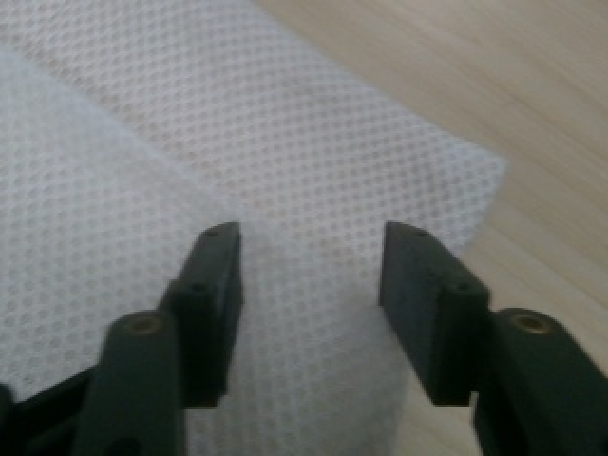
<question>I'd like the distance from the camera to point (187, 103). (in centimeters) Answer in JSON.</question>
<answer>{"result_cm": 13.4}</answer>
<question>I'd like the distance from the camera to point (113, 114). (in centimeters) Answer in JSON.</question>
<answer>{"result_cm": 13.0}</answer>
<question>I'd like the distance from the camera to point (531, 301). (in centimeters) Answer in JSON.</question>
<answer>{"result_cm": 13.5}</answer>
